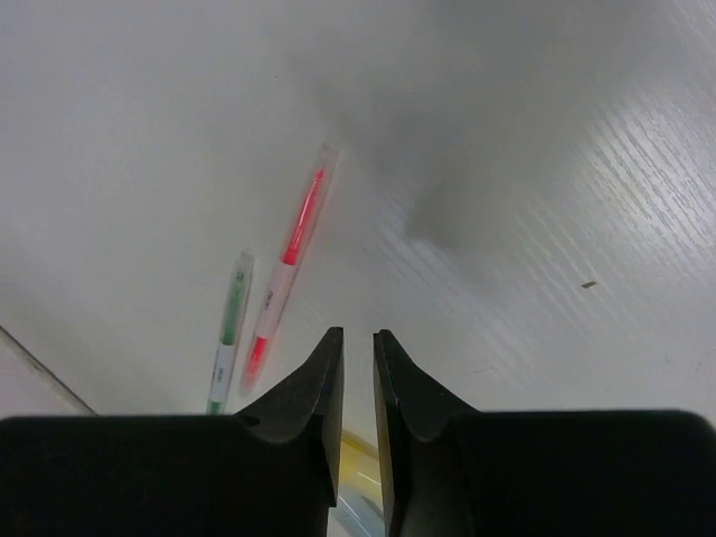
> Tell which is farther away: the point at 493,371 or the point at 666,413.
the point at 493,371
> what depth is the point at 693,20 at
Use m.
0.122 meters
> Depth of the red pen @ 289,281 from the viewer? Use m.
0.205 meters
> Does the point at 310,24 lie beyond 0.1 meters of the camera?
yes
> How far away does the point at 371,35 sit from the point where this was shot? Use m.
0.151 meters
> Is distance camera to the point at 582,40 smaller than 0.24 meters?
yes
